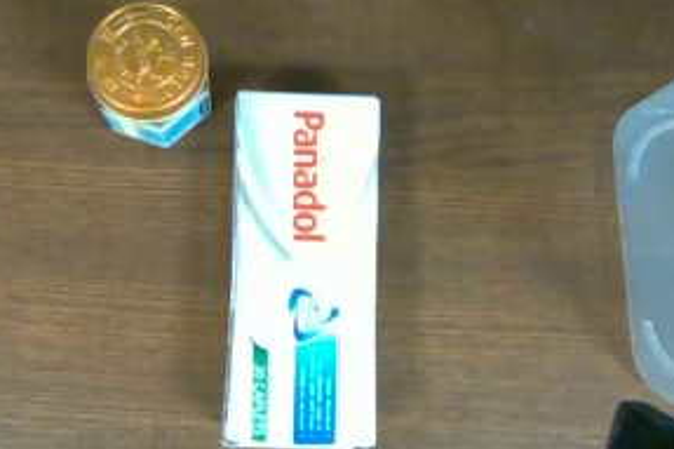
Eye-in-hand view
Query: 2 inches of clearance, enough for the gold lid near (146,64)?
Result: yep
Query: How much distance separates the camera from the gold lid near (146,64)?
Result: 249 millimetres.
